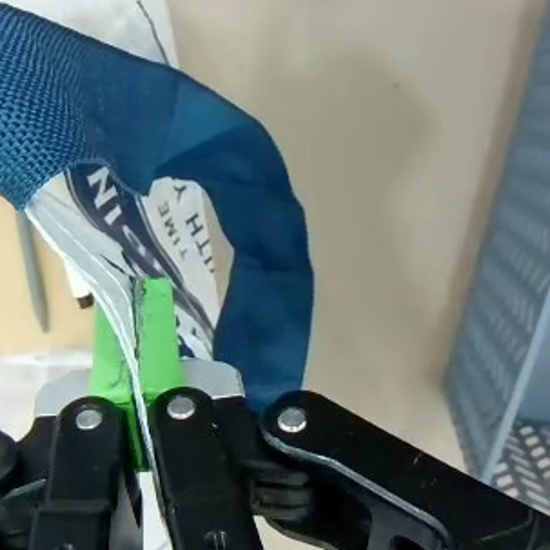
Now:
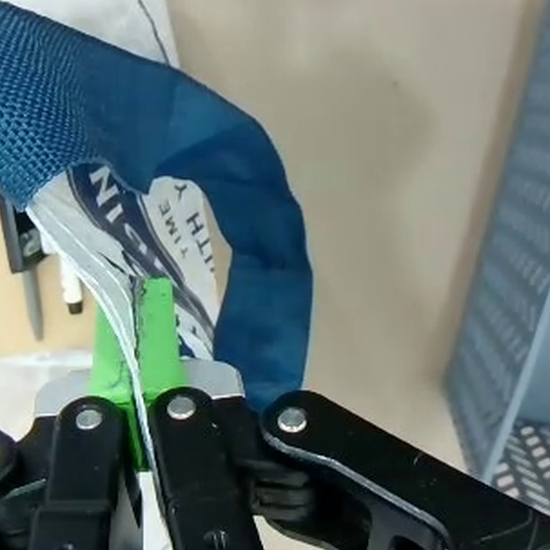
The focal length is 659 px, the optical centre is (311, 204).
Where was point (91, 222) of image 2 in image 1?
[90, 223]
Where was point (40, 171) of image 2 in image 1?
[38, 172]
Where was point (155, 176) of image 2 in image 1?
[155, 178]
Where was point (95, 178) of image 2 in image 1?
[93, 180]
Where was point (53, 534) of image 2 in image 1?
on the gripper
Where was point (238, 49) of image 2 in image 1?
[240, 50]
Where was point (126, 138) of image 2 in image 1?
[125, 140]
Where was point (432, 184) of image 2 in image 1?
[434, 184]
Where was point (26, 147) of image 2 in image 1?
[24, 149]
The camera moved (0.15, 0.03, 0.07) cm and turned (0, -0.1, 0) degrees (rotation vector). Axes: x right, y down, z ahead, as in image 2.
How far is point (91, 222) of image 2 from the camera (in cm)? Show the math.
Match in image 1: (90, 223)
Lens distortion: too large to triangulate
Depth by eye ≈ 13.3 cm
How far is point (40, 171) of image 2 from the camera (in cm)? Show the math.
Match in image 1: (38, 172)
Lens distortion: too large to triangulate
Depth by eye ≈ 12.3 cm
